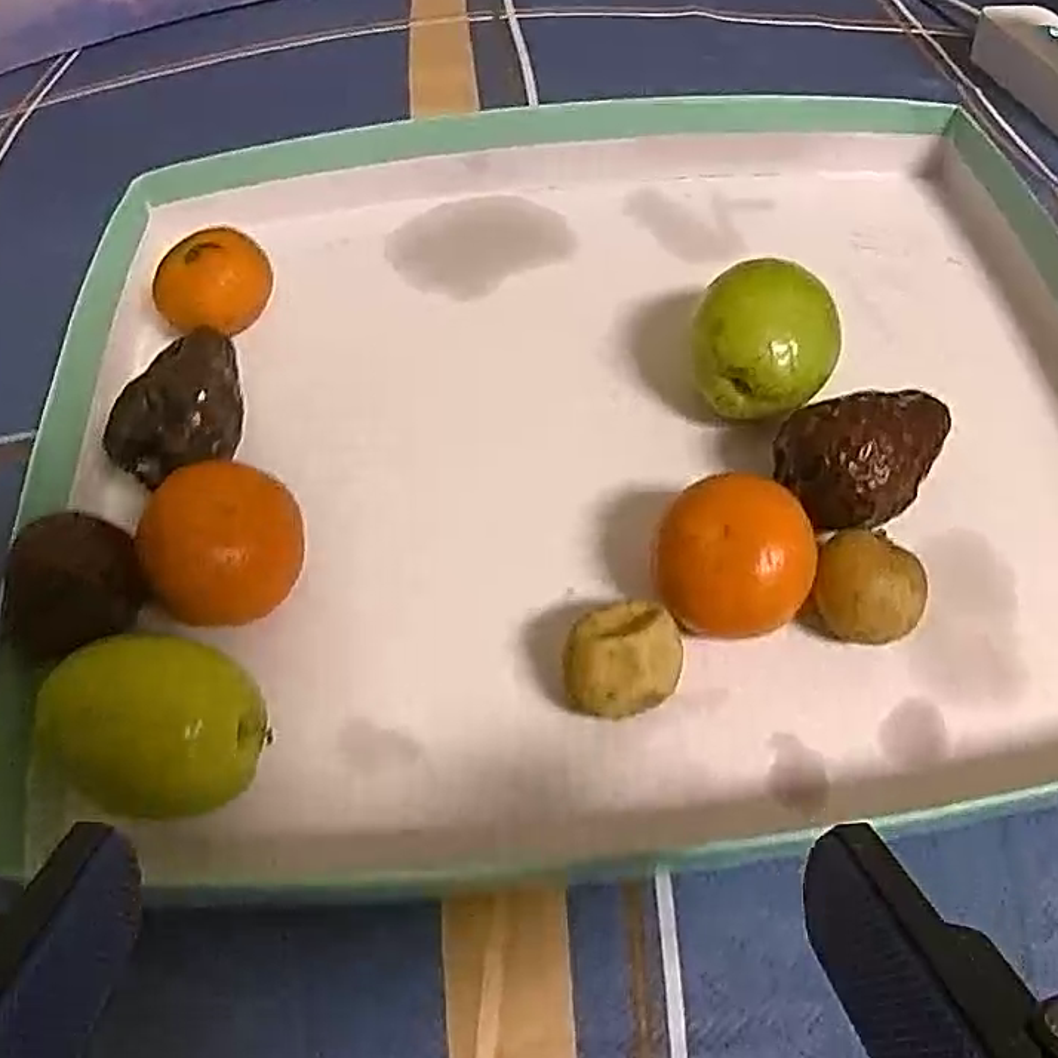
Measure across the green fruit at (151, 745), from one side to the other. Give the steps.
Physical size: about 3.7 cm
Edges: (151, 634), (151, 817)
Size in the image = 817 - 634 = 183 px
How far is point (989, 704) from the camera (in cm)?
18.1
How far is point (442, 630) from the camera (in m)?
0.205
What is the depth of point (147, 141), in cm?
32.8
